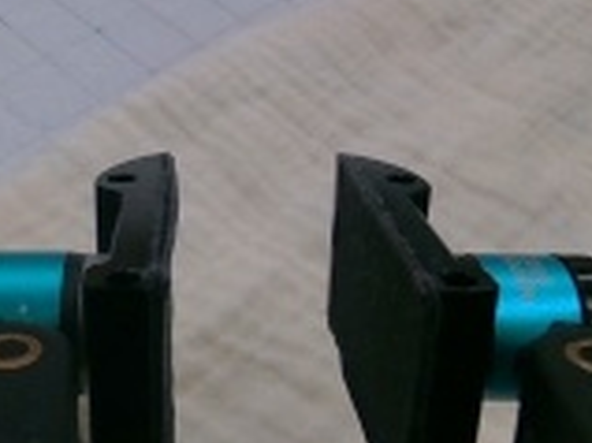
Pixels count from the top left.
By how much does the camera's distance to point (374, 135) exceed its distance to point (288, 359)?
~0.051 meters
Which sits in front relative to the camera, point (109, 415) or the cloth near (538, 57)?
point (109, 415)
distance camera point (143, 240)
~0.080 meters
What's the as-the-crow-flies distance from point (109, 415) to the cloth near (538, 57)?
~0.227 meters
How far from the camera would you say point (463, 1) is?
~0.283 meters
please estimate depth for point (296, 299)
~0.188 meters
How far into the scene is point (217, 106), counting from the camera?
~0.224 meters
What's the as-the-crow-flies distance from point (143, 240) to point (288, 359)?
~0.102 meters
